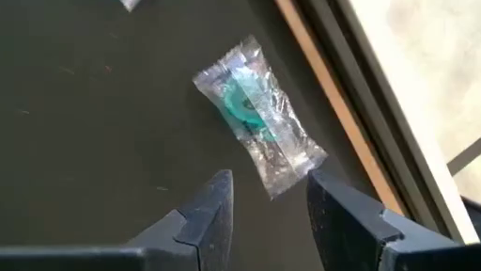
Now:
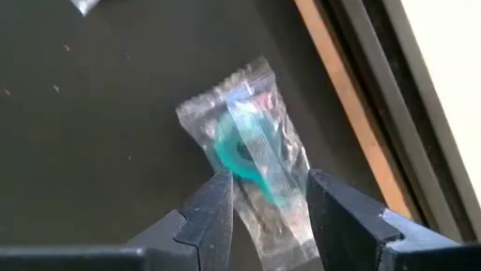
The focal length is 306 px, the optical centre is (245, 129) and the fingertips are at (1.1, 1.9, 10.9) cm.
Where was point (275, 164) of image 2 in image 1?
[269, 108]
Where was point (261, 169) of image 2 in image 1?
[261, 114]
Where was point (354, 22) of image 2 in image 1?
[317, 9]
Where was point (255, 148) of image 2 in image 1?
[254, 98]
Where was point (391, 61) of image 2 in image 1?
[344, 34]
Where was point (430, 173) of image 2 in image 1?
[385, 127]
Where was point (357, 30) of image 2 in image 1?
[319, 14]
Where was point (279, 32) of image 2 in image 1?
[262, 17]
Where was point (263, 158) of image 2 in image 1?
[261, 104]
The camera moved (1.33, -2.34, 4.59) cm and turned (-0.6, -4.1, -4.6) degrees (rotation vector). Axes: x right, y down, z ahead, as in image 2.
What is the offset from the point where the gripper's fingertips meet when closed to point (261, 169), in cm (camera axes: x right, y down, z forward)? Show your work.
Same point in image 1: (261, 114)
Lens distortion: small
Without the rotation = (261, 114) rotated by (0.6, 4.1, 4.6) degrees = (284, 113)
Disparity in y = 113 - 169 = -56 px
Pixels from centre = 113 - 129 = -16 px
Depth = (focal length * move down - pixels from centre * move ahead) / disparity = (306 * (-2.34) - (-16) * 4.59) / (-56) = (-716.04 - (-73.44)) / (-56) = -642.6 / (-56) = 11.5 cm
Right of the camera = (x - centre x) * depth / focal length = (261 - 245) * 11.5 / 306 = 0.6 cm
Down from the camera = (y - centre y) * depth / focal length = (169 - 129) * 11.5 / 306 = 1.5 cm
From the fingertips = (right, down, depth) - fingertips = (0.6, 1.5, 11.5) - (1.1, 1.9, 10.9) = (-0.5, -0.4, 0.6) cm
Would closing now pinch that exact spot? maybe
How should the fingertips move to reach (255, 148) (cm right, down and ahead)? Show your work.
Same point in image 1: (254, 98)
Lens distortion: small
Without the rotation = (254, 98) rotated by (0.6, 4.1, 4.6) degrees = (279, 96)
Disparity in y = 96 - 148 = -52 px
Pixels from centre = 96 - 129 = -33 px
Depth = (focal length * move down - pixels from centre * move ahead) / disparity = (306 * (-2.34) - (-33) * 4.59) / (-52) = (-716.04 - (-151.47)) / (-52) = -564.57 / (-52) = 10.9 cm
Right of the camera = (x - centre x) * depth / focal length = (255 - 245) * 10.9 / 306 = 0.4 cm
Down from the camera = (y - centre y) * depth / focal length = (148 - 129) * 10.9 / 306 = 0.7 cm
From the fingertips = (right, down, depth) - fingertips = (0.4, 0.7, 10.9) - (1.1, 1.9, 10.9) = (-0.7, -1.2, 0.0) cm
Would closing now pinch that exact spot? maybe
